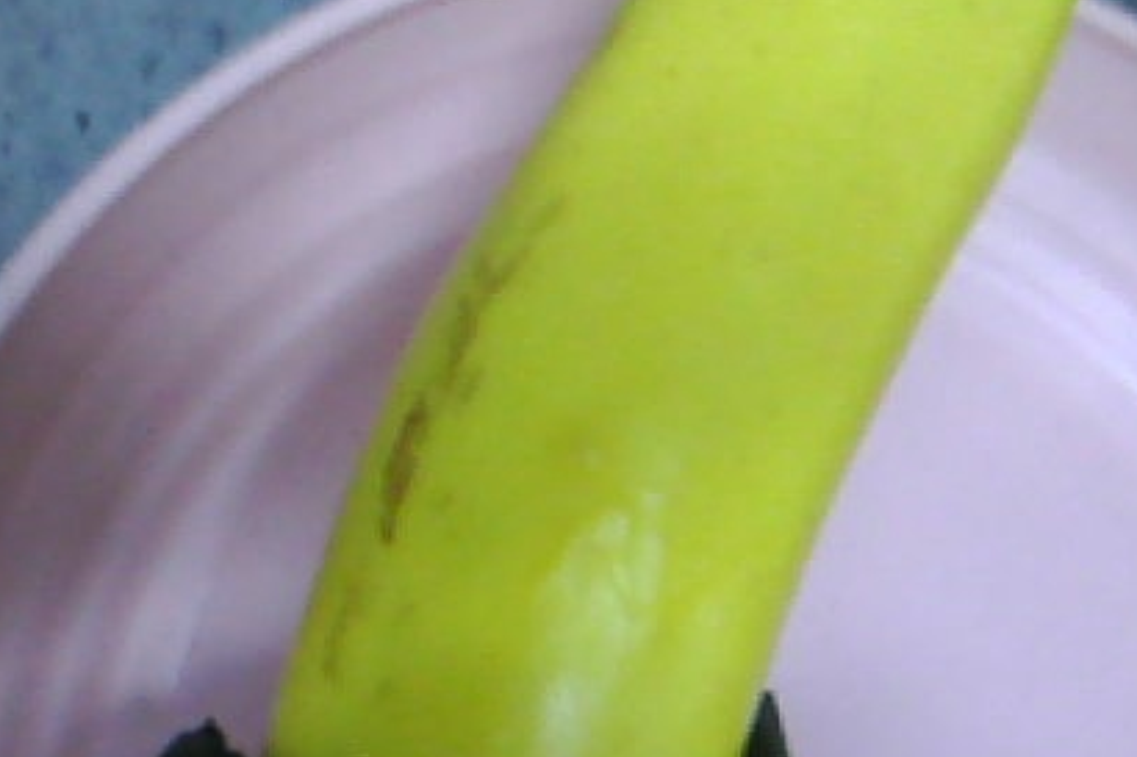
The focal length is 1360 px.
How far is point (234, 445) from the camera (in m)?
0.146
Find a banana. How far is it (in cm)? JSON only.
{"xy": [647, 367], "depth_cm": 10.8}
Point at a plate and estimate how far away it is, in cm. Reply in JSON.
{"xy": [1085, 672], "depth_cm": 16.5}
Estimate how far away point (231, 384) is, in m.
0.146
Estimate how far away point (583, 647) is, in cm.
10.3
